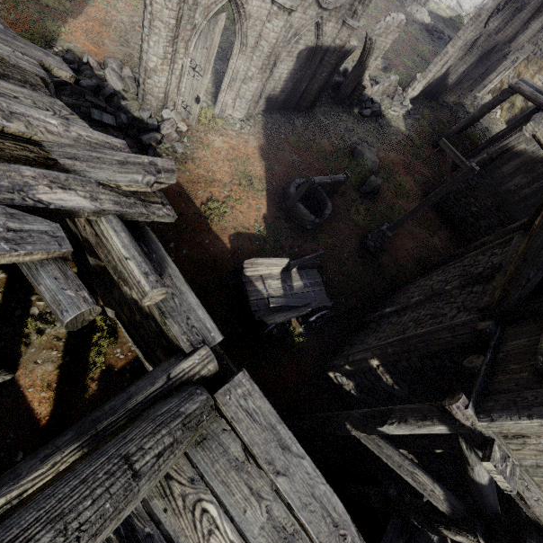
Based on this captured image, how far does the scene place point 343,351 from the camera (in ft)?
30.6

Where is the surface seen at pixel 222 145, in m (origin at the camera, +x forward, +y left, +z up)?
(11.92, 2.03, 5.20)

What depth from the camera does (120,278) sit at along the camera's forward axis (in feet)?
10.1

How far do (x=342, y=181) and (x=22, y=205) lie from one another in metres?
11.0

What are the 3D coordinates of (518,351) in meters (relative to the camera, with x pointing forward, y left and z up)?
(4.48, -3.81, -1.23)

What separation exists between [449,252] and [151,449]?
1666 centimetres

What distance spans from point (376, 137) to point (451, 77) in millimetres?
11188

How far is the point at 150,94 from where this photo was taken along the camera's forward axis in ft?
32.6

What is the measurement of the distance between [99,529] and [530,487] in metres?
5.14

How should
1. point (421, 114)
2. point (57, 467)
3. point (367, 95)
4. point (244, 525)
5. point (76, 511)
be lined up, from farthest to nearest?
point (421, 114), point (367, 95), point (244, 525), point (57, 467), point (76, 511)

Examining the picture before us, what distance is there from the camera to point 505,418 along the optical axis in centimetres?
368

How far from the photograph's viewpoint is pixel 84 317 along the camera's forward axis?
182 cm

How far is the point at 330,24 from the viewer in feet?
38.8

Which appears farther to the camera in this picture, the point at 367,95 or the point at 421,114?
the point at 421,114

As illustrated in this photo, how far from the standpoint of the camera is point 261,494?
2472 millimetres

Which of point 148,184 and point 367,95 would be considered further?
point 367,95

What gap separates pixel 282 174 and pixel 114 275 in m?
10.7

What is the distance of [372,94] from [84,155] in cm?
2053

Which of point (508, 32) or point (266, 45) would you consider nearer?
point (266, 45)

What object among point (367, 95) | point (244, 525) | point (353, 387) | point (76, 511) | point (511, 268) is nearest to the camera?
point (76, 511)

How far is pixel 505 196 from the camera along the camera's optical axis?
1451 centimetres

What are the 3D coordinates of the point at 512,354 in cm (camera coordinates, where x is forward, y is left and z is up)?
(449, -373, -129)

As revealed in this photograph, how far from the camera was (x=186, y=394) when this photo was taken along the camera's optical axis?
2.32m
